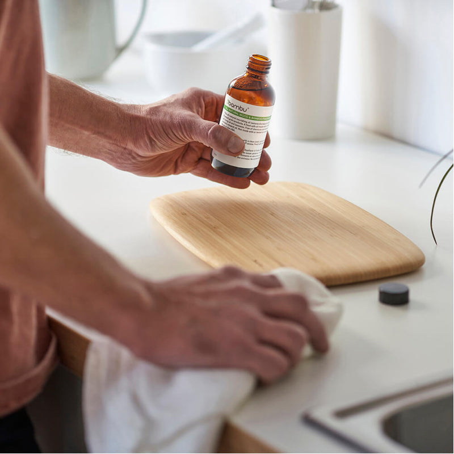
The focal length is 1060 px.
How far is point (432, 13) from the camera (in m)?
1.219
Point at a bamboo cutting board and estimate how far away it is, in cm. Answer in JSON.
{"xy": [286, 231], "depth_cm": 99.4}
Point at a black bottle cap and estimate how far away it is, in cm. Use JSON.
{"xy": [393, 293], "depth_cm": 88.1}
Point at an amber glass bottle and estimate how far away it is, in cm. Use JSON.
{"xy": [246, 116], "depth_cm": 98.7}
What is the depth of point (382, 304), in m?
0.887
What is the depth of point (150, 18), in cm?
180.1
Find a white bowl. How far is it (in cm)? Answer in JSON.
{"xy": [190, 63], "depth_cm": 138.6}
